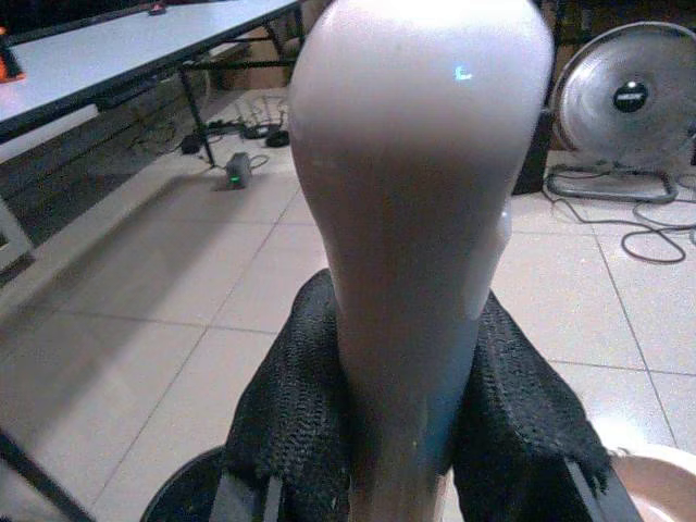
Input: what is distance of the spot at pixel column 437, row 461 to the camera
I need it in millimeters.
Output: 68 mm, roughly.
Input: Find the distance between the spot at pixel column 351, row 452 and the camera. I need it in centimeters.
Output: 6.5 cm or so.
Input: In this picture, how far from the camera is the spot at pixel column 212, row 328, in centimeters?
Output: It's about 110.8 cm away.
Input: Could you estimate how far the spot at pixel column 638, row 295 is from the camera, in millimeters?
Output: Close to 1066 mm.
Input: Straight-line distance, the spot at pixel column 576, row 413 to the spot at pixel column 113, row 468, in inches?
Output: approx 39.3 in
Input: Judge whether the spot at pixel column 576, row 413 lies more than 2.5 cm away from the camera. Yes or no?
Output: yes
